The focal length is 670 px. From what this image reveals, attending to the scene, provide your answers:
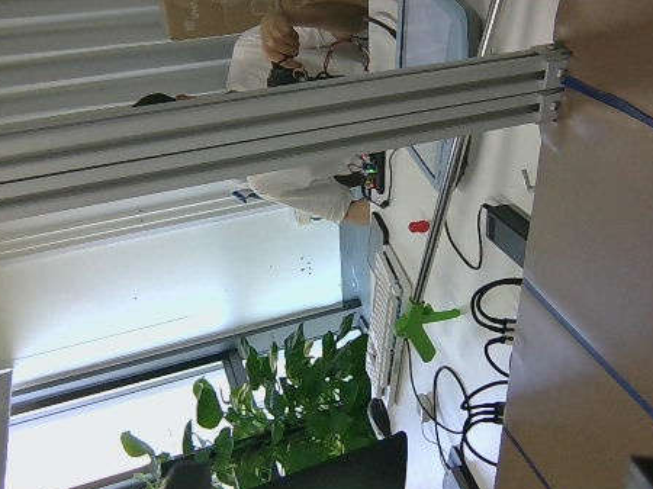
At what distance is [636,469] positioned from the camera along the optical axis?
136 millimetres

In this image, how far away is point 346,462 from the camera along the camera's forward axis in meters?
1.06

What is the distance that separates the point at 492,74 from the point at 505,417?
48.4cm

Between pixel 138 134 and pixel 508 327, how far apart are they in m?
0.57

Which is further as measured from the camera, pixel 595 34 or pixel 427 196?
pixel 427 196

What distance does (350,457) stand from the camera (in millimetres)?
1056

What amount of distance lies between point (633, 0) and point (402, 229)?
0.82m

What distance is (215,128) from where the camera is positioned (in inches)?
20.19

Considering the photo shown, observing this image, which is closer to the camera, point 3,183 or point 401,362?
point 3,183

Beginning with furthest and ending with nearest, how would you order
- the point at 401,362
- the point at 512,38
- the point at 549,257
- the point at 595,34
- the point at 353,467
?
the point at 401,362
the point at 353,467
the point at 512,38
the point at 549,257
the point at 595,34

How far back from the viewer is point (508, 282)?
822 millimetres

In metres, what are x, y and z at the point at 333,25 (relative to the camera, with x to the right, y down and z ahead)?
(0.015, -0.486, 1.489)

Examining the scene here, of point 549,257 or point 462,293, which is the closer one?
point 549,257

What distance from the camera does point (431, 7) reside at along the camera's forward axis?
0.90 m

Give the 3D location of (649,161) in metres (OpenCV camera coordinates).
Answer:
(0.253, -0.065, 0.516)

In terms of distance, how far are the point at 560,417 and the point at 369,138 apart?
0.40m

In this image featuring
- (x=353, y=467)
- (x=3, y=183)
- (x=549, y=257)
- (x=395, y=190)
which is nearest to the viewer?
(x=3, y=183)

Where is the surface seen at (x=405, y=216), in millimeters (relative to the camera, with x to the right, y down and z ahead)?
(149, -52, 1261)

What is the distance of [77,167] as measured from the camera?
0.49 m

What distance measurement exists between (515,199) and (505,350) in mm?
223

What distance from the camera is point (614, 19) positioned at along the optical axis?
0.52 meters

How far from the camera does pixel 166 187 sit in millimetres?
521

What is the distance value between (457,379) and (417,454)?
387 mm
